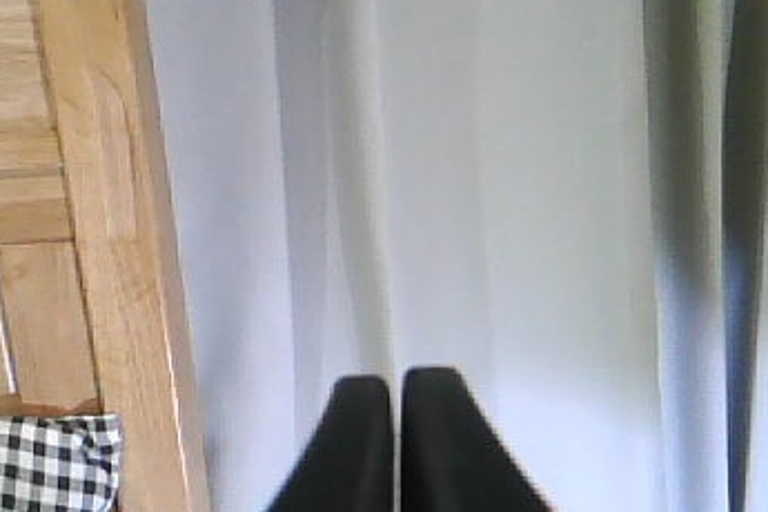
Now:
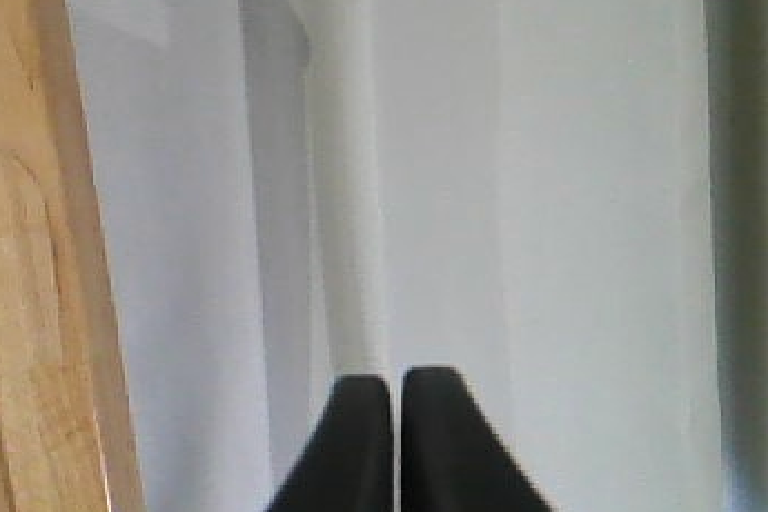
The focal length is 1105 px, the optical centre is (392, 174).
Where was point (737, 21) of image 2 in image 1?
out of view
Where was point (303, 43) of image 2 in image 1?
out of view
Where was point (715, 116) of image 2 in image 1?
[652, 56]
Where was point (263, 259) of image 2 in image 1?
[287, 171]
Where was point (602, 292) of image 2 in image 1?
[559, 196]
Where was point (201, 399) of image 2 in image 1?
[236, 286]
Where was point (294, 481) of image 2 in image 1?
on the gripper
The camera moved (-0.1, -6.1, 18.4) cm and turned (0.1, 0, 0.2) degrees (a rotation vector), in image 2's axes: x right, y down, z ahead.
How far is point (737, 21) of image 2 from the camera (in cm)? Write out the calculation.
Match in image 1: out of view, so can't triangulate
Depth ~ 79.1 cm
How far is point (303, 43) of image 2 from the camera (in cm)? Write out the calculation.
Match in image 1: out of view, so can't triangulate
Depth ~ 72.9 cm
